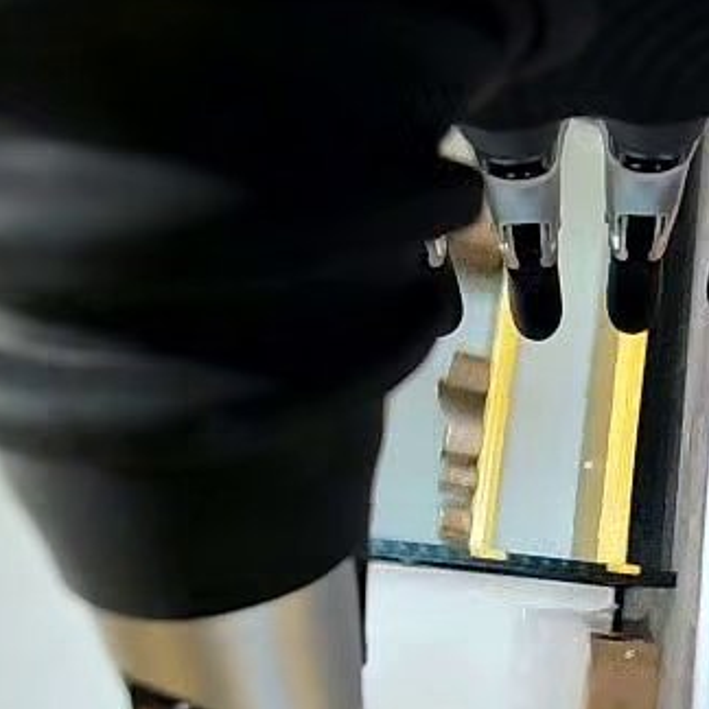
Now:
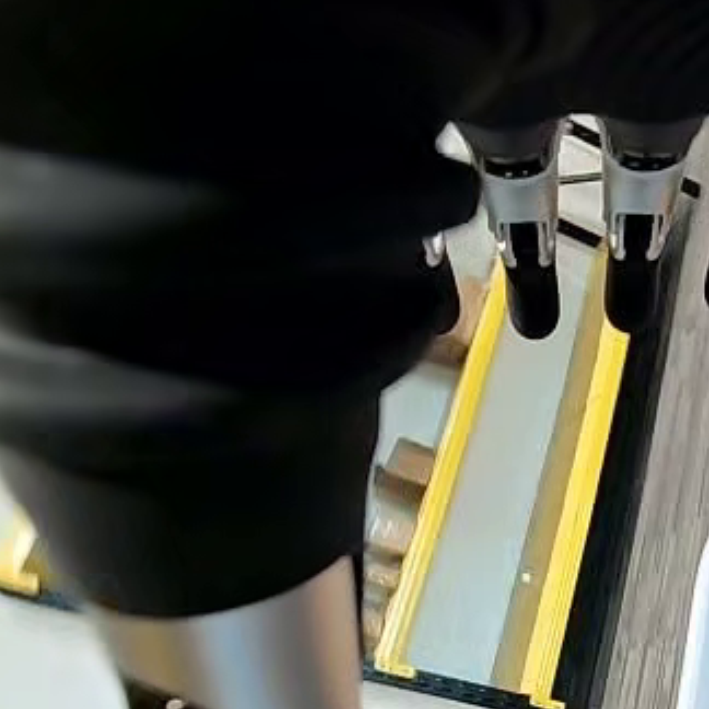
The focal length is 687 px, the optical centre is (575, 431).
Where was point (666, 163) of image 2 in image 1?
on the gripper
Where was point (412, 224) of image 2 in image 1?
on the gripper
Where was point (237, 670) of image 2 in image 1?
on the gripper
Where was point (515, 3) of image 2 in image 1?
on the gripper
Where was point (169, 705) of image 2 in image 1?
on the gripper
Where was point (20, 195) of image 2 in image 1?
on the gripper
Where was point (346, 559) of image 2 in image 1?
on the gripper
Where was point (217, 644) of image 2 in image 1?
on the gripper
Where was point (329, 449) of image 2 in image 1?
on the gripper
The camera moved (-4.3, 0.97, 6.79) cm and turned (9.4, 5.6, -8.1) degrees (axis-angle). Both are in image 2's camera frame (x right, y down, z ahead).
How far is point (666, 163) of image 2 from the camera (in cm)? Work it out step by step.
In image 1: it moves with the camera, so can't triangulate
Estimated depth ≈ 12.9 cm
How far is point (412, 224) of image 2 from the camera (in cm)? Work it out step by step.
In image 1: it moves with the camera, so can't triangulate
Estimated depth ≈ 6.0 cm
